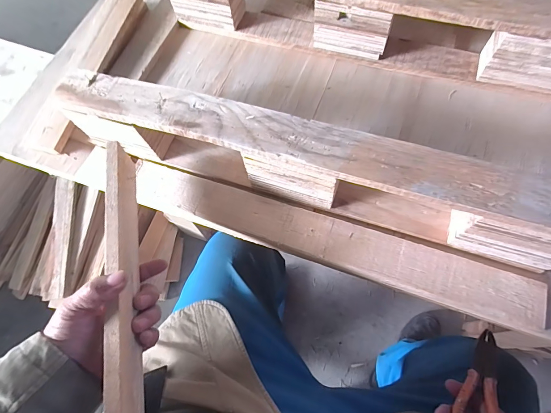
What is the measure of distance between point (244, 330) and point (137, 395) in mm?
182

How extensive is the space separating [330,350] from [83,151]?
2.709 ft

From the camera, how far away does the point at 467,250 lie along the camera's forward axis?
16.59 inches

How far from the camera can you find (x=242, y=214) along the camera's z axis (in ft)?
1.515

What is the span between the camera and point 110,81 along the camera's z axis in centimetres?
44.0

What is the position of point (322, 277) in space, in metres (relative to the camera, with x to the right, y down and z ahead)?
(0.152, 0.230, 1.065)

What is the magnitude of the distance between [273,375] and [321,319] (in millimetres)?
583

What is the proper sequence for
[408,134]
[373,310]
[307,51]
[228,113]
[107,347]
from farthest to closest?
[373,310] → [307,51] → [408,134] → [228,113] → [107,347]

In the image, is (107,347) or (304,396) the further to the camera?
(304,396)

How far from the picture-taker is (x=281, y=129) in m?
0.387

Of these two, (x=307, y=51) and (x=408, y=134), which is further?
(x=307, y=51)

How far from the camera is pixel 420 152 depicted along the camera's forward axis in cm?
36.1

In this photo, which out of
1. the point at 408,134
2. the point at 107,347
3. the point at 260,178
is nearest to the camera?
the point at 107,347

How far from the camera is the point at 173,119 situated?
40.5cm

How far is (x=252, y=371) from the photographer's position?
0.416 m

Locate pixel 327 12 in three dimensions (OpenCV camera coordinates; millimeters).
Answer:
(81, -305, 515)

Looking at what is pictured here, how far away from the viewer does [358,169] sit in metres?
0.358

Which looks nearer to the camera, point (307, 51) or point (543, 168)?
point (543, 168)

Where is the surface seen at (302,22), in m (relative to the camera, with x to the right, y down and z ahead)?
(0.050, -0.341, 0.609)

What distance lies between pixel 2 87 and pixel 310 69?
4.069 ft

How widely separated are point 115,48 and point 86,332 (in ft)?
1.669

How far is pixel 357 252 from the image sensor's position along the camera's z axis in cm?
42.8

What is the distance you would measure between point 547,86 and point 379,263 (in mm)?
387
